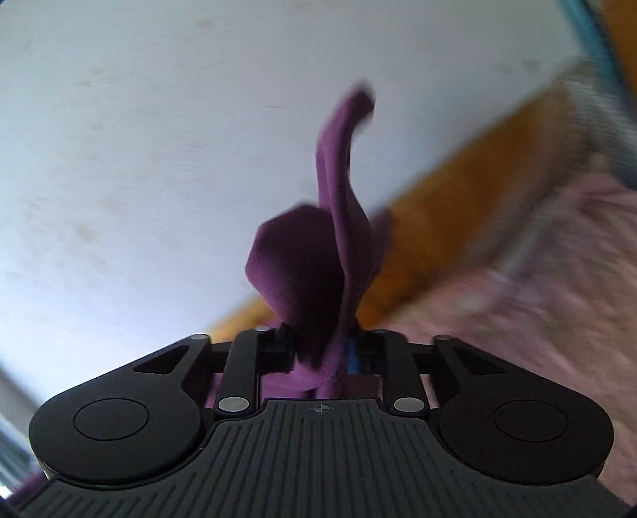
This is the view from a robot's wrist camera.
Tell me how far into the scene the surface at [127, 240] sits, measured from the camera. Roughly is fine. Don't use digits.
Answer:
four hundred three millimetres
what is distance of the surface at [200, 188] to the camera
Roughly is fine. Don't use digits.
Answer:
three hundred ninety-three millimetres
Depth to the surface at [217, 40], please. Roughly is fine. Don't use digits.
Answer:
three hundred ten millimetres
